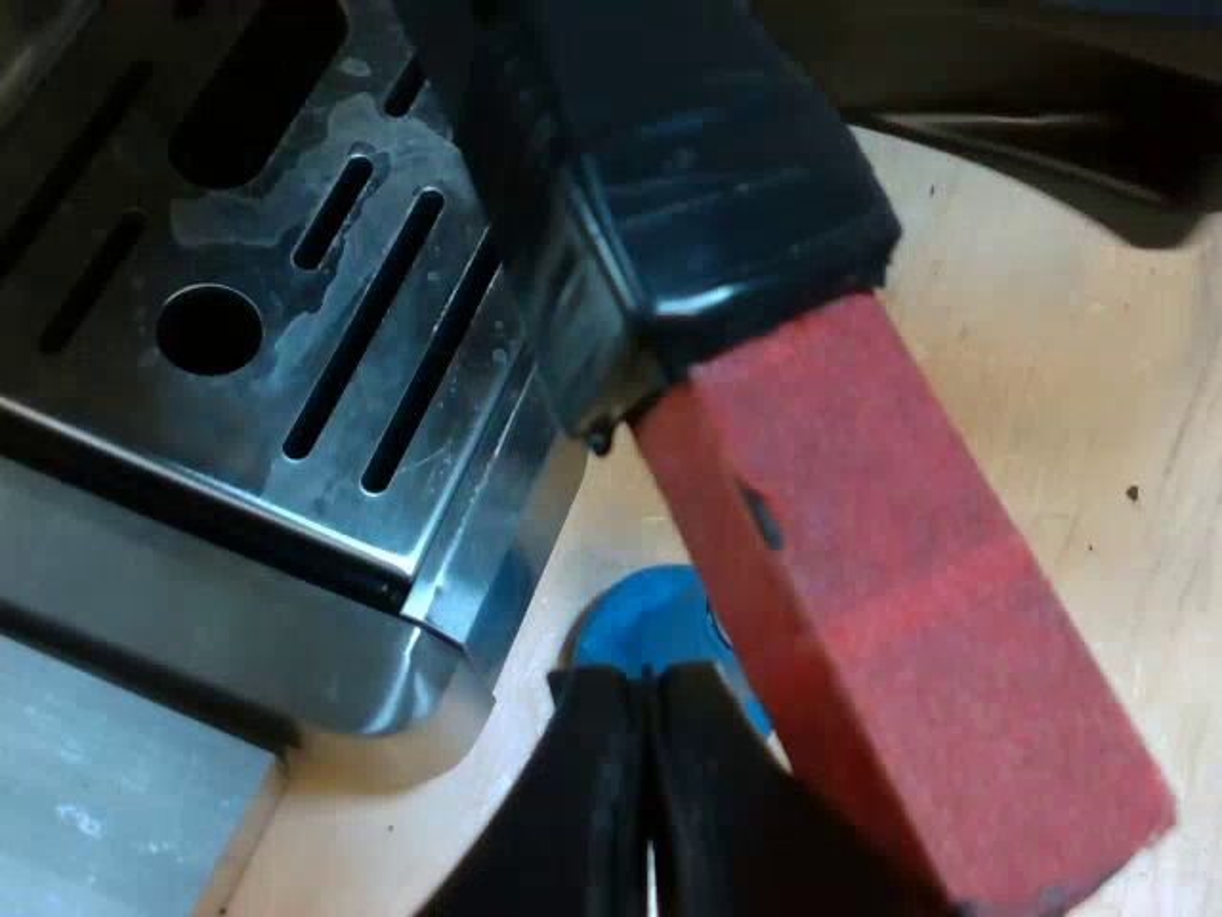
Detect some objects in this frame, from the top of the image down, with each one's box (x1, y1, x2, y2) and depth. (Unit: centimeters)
1. black plastic part: [401, 0, 899, 437], 9.1 cm
2. silver espresso machine: [0, 0, 584, 917], 21.6 cm
3. blue round object: [573, 565, 771, 736], 25.6 cm
4. gray metal plate: [0, 636, 283, 917], 19.7 cm

